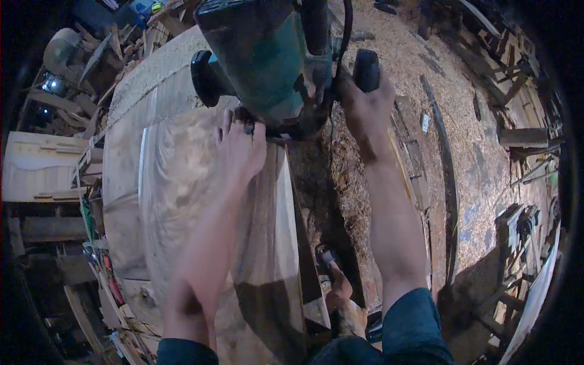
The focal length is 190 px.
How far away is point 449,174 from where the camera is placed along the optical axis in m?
1.021

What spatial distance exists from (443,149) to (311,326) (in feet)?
4.903

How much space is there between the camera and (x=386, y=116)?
20.4 centimetres

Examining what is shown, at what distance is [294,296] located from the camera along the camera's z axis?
11.87 inches

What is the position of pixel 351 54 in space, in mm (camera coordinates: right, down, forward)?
(545, -1110, 1226)

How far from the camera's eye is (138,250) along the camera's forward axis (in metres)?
0.404

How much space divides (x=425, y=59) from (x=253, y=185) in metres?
2.000

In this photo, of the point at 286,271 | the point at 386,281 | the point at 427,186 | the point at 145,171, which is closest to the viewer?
the point at 386,281

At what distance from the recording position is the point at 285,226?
1.050ft

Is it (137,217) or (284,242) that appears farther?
(137,217)

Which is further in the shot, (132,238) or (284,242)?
(132,238)

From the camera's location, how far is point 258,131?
0.991ft

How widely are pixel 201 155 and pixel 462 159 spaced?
71.19 inches

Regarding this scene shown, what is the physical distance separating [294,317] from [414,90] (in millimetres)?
1682

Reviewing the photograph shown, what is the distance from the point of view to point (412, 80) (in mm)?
1130

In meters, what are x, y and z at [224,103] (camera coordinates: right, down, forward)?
(-0.138, -0.178, 0.364)

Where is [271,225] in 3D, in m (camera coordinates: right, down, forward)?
(-0.028, 0.071, 0.325)

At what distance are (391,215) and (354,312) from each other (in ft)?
1.772

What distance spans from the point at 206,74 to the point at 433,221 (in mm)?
1432

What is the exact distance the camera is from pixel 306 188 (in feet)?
3.801

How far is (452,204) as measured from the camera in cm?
98.5

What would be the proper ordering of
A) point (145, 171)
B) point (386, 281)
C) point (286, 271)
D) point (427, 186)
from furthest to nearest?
1. point (427, 186)
2. point (145, 171)
3. point (286, 271)
4. point (386, 281)
